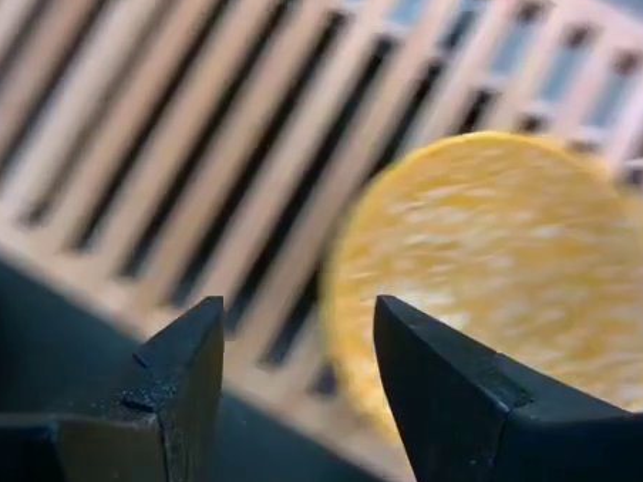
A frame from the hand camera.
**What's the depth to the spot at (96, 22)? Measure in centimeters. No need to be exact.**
22 centimeters.

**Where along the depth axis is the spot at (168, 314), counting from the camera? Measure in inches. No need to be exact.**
8 inches.

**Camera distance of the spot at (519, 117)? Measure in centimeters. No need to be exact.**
23 centimeters.

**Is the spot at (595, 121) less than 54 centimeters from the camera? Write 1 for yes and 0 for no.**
1

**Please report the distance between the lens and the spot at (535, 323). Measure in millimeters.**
187 millimeters.

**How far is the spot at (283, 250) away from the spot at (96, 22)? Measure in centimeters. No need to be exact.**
15 centimeters.

